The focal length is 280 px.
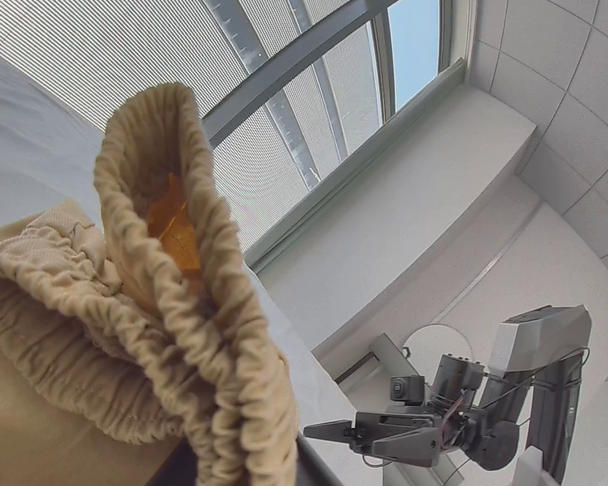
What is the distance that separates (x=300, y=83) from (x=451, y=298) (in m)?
2.21

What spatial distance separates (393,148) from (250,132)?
1.31 metres

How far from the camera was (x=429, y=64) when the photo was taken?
7.470 ft

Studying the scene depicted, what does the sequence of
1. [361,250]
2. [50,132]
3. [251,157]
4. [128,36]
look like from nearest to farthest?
[50,132] < [128,36] < [251,157] < [361,250]

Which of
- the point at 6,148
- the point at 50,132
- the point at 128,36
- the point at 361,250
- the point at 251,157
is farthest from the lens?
the point at 361,250

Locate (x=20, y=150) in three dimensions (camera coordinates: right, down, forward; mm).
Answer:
(-438, -166, 299)

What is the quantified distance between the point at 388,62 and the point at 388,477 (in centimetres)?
307.7

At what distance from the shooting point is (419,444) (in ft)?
0.71

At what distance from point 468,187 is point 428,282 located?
3.082 feet

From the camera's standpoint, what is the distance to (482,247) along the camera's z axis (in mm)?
2608

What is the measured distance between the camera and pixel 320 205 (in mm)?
2135

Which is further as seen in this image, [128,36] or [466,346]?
[466,346]

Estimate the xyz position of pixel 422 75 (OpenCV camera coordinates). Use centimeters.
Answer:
(109.6, -147.0, 231.0)

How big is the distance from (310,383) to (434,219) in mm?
1738

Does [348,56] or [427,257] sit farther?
[427,257]

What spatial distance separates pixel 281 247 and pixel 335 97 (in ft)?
3.65

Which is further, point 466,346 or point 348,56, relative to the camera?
point 466,346

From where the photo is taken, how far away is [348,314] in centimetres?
199.6

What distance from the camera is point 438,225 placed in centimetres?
206.1

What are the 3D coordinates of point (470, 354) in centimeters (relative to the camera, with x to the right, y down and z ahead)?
(152.3, 93.7, 229.6)

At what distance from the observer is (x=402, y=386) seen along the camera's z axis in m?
0.30

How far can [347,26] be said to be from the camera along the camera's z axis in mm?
1350

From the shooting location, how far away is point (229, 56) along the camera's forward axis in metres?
1.18
